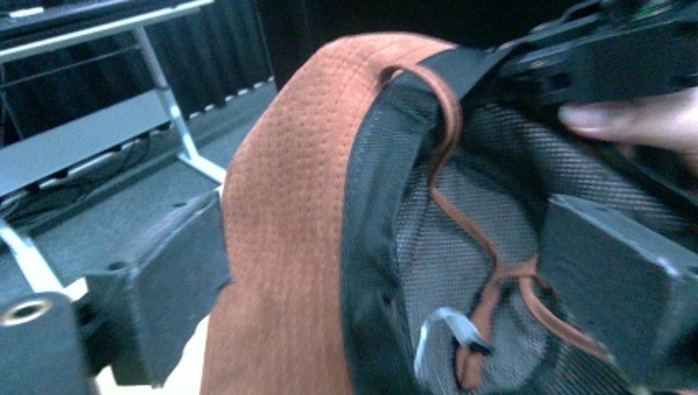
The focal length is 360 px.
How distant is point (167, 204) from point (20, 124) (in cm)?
66.3

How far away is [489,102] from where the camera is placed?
18.1cm

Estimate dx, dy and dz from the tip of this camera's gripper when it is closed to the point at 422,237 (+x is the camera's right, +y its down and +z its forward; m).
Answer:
(0.028, 0.013, 0.070)

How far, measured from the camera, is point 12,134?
144.2cm

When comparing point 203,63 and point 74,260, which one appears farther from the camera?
point 203,63

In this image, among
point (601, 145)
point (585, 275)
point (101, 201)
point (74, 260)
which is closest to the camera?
point (585, 275)

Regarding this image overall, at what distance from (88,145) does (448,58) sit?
168.6cm

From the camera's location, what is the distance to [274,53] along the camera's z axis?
4.484 ft

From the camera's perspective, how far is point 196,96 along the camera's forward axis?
213.7 cm

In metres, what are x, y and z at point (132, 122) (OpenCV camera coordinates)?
(-0.935, -0.326, 1.533)

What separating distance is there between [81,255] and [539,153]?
1649 mm

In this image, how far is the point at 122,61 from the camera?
1703mm

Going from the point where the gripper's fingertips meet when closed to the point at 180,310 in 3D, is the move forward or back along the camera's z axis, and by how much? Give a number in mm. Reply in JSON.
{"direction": "back", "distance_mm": 38}

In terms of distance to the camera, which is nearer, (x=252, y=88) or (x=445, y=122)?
(x=445, y=122)

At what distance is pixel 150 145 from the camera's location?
6.428 ft

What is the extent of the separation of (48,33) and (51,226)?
1.00 meters

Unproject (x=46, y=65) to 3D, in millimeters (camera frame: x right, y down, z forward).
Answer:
(-1272, -560, 1492)

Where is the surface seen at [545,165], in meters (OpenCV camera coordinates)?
(0.097, -0.016, 0.175)

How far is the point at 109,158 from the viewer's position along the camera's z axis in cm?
187.9

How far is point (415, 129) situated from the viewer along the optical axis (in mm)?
155

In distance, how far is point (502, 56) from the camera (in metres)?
0.17

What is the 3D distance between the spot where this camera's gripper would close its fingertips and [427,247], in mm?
80

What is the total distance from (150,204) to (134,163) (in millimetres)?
425

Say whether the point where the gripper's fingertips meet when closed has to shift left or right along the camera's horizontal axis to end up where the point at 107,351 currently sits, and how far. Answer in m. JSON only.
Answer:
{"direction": "left", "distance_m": 0.054}

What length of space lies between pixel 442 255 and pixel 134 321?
15.3cm

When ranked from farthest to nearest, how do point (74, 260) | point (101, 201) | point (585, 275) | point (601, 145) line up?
point (101, 201) > point (74, 260) > point (601, 145) > point (585, 275)

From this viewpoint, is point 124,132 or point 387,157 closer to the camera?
point 387,157
